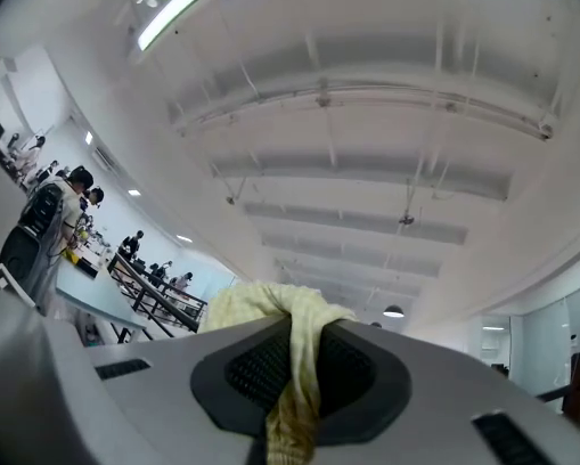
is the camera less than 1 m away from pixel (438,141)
No.

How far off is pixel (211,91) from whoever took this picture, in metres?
2.14

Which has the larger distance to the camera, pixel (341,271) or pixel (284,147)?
pixel (341,271)

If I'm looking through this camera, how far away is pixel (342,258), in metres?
4.58

